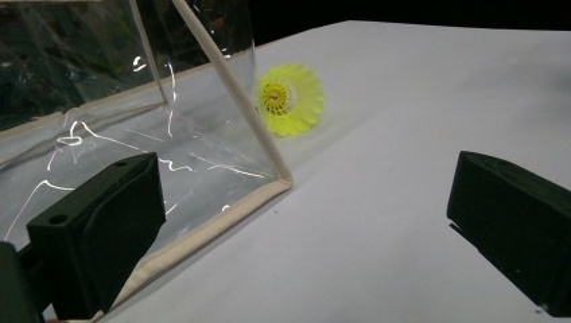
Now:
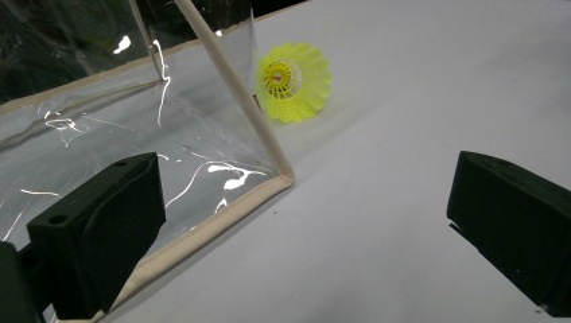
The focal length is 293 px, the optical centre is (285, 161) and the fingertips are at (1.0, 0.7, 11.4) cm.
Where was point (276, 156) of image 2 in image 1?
[276, 161]
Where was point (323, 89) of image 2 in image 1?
[316, 105]
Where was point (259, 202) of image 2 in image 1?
[260, 203]
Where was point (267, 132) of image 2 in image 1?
[267, 139]
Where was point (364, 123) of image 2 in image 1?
[355, 134]
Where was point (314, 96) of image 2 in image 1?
[308, 112]
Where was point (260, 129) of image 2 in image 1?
[261, 136]
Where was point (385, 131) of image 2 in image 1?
[376, 141]
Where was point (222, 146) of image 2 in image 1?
[224, 157]
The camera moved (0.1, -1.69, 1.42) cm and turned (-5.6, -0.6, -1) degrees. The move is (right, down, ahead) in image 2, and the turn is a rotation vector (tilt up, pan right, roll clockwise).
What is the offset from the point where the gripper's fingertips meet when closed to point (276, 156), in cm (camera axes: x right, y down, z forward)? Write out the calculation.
Match in image 1: (276, 161)
Lens distortion: small
Without the rotation = (276, 161) rotated by (5.6, 0.6, 1) degrees = (279, 132)
Disparity in y = 132 - 156 = -24 px
Pixels from centre = 132 - 161 = -29 px
Depth = (focal length · move down - pixels from centre · move ahead) / disparity = (293 · (-1.69) - (-29) · 1.42) / (-24) = (-495.17 - (-41.18)) / (-24) = -453.99 / (-24) = 18.9 cm
Right of the camera = (x - centre x) · depth / focal length = (276 - 285) · 18.9 / 293 = -0.6 cm
Down from the camera = (y - centre y) · depth / focal length = (156 - 161) · 18.9 / 293 = -0.3 cm
From the fingertips = (right, down, depth) - fingertips = (-0.6, -0.3, 18.9) - (1.0, 0.7, 11.4) = (-1.6, -1.0, 7.5) cm
Between the fingers? no
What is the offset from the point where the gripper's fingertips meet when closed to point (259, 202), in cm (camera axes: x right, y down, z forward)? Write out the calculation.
Match in image 1: (260, 203)
Lens distortion: small
Without the rotation = (260, 203) rotated by (5.6, 0.6, 1) degrees = (263, 174)
Disparity in y = 174 - 202 = -28 px
Pixels from centre = 174 - 161 = 13 px
Depth = (focal length · move down - pixels from centre · move ahead) / disparity = (293 · (-1.69) - 13 · 1.42) / (-28) = (-495.17 - 18.46) / (-28) = -513.63 / (-28) = 18.3 cm
Right of the camera = (x - centre x) · depth / focal length = (259 - 285) · 18.3 / 293 = -1.6 cm
Down from the camera = (y - centre y) · depth / focal length = (202 - 161) · 18.3 / 293 = 2.6 cm
From the fingertips = (right, down, depth) - fingertips = (-1.6, 2.6, 18.3) - (1.0, 0.7, 11.4) = (-2.6, 1.9, 6.9) cm
Between the fingers? no
